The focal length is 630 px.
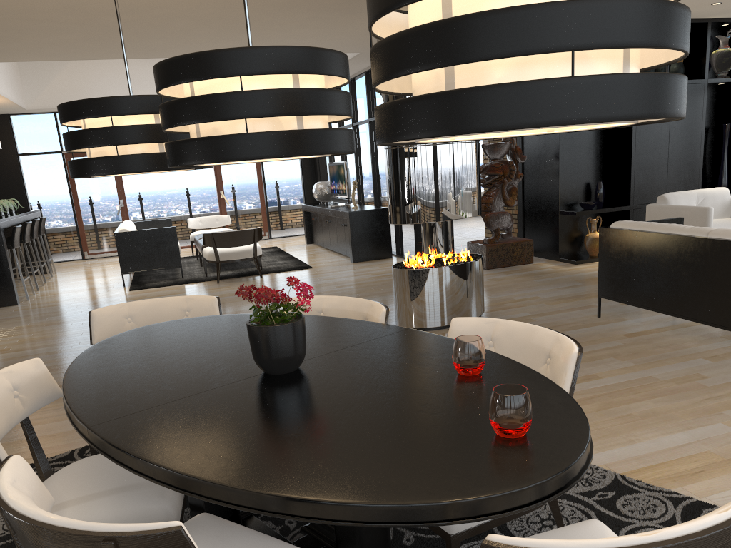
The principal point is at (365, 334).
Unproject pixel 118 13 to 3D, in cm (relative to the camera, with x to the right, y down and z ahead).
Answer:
(-92, -119, 234)

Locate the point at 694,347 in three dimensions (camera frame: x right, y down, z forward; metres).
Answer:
(2.25, 0.09, 4.31)

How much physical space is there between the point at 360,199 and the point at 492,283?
4.55 m

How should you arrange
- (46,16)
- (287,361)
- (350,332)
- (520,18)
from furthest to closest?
(46,16) → (350,332) → (287,361) → (520,18)

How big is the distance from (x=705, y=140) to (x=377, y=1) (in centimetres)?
876

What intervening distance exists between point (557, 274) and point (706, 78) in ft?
10.3

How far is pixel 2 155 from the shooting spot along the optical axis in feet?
37.4

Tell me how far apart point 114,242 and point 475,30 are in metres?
12.6

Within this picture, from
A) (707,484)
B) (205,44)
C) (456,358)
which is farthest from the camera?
(205,44)

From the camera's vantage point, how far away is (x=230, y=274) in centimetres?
896

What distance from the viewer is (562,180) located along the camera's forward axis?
775 cm

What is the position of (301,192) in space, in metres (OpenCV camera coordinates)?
(-1.35, -3.01, 13.36)

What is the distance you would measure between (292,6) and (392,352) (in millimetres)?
4455

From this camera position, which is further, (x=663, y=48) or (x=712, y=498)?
(x=712, y=498)

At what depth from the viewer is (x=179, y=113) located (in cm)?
159

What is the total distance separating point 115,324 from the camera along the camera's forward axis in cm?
311

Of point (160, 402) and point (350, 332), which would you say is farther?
point (350, 332)

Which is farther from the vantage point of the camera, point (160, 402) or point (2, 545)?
point (2, 545)

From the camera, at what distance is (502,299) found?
20.3ft

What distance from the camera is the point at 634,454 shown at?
2.91m

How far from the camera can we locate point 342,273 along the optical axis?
838 centimetres

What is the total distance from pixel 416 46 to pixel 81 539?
3.27 ft

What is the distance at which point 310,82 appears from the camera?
167 cm
